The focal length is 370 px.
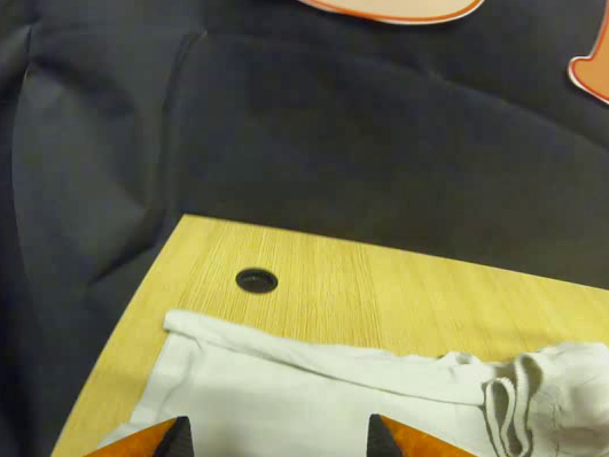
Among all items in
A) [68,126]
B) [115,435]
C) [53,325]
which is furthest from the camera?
[53,325]

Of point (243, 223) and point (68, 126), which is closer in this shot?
point (68, 126)

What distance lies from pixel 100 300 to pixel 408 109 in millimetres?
520

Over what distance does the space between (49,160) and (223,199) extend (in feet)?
0.871

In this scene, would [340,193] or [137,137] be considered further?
[340,193]

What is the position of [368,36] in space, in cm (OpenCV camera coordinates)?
(8.1, -26.7, 38.7)

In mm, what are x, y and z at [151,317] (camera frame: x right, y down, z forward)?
(-170, 110, 371)

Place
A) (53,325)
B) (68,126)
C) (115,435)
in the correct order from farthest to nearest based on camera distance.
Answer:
1. (53,325)
2. (68,126)
3. (115,435)

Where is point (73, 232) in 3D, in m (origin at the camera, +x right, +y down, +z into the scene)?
(-0.305, -0.003, 0.421)

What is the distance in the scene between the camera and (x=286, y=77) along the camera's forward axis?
0.427 meters

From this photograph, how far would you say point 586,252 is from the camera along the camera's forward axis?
1.862 feet

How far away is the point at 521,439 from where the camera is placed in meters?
0.260

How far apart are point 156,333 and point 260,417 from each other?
0.152 metres

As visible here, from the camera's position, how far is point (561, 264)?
600 mm

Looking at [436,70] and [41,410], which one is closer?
[436,70]

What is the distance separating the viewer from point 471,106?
42.9 cm

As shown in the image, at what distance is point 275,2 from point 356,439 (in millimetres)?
531

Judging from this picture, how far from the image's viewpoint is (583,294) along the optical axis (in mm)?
619

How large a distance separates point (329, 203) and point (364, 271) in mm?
128

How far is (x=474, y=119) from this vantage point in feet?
1.450

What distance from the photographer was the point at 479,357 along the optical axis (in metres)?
0.409

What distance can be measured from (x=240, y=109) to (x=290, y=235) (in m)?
0.245

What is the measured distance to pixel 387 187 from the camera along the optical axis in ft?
1.755
